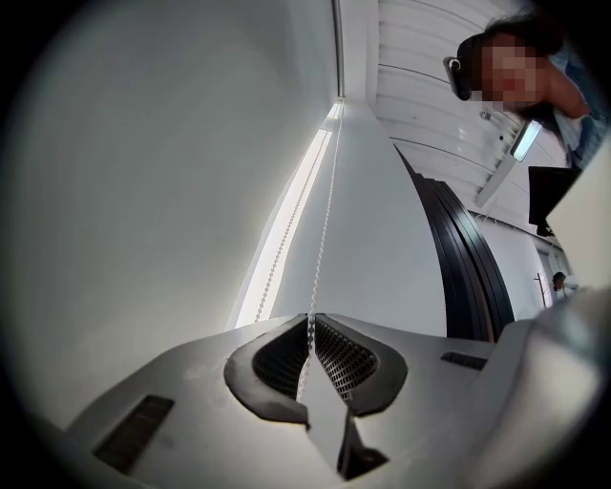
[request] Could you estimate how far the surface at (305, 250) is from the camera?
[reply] Somewhere near 0.180 meters.
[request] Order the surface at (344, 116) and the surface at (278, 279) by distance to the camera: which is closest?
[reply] The surface at (278, 279), by the look of it.
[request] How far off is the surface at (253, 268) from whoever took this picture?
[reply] I'd say 0.176 meters.
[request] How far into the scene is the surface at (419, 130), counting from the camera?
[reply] I'd estimate 1.058 meters.
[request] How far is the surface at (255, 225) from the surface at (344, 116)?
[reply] My estimate is 0.723 meters.
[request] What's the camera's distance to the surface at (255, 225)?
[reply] About 0.198 meters from the camera.
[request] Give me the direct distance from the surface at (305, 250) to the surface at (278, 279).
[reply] ~0.048 meters
